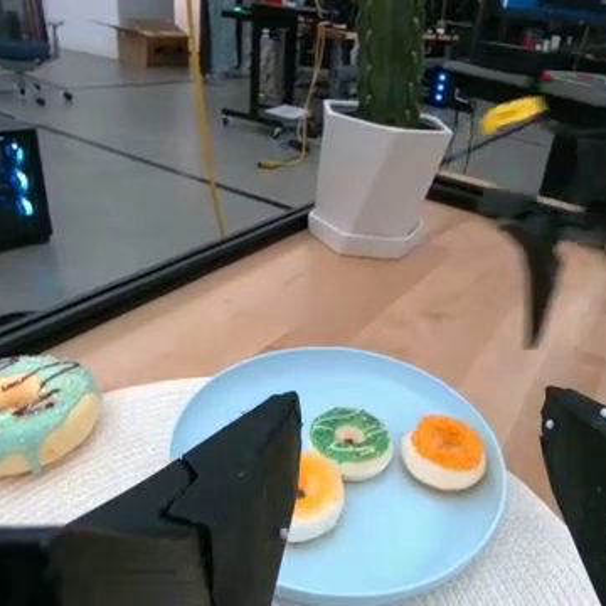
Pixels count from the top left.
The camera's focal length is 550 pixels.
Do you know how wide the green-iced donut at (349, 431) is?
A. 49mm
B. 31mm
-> A. 49mm
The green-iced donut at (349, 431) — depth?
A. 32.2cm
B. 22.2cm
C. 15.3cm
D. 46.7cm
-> A. 32.2cm
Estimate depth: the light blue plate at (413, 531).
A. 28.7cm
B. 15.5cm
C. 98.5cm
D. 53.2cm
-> A. 28.7cm
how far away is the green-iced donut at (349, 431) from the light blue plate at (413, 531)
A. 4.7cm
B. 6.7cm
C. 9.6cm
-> B. 6.7cm
